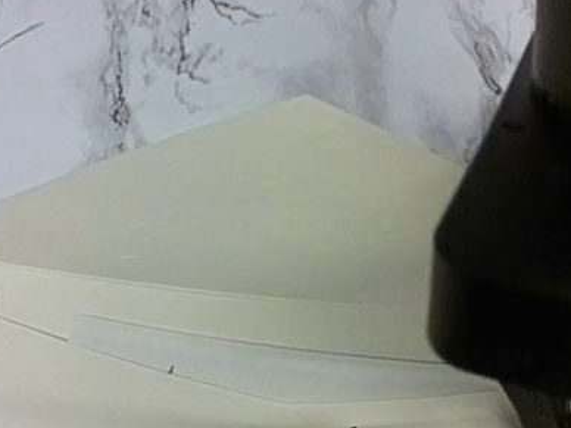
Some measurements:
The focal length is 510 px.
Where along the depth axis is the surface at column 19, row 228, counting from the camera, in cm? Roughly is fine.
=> Roughly 15 centimeters.
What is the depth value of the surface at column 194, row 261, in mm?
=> Roughly 144 millimeters.
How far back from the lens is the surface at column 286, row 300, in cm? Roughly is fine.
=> Roughly 14 centimeters.
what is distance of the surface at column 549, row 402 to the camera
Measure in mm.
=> Roughly 92 millimeters.
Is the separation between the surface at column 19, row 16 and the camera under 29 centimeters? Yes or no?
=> Yes.
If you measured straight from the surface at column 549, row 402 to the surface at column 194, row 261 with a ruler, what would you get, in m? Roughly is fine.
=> Roughly 0.10 meters.
